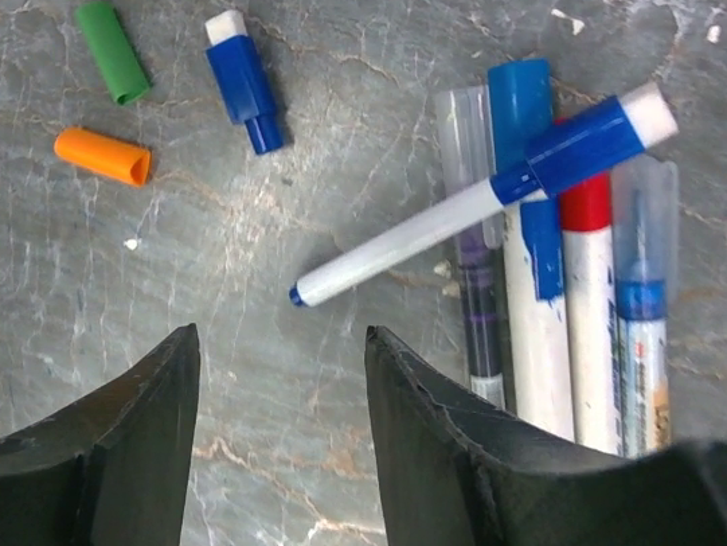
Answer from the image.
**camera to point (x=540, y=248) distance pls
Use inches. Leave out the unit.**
6.3

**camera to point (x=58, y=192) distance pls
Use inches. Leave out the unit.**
7.7

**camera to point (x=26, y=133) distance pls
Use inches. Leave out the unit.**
7.6

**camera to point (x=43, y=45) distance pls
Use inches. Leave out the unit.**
7.2

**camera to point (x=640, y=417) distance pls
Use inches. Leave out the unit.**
6.8

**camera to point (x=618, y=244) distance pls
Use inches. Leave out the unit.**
6.5

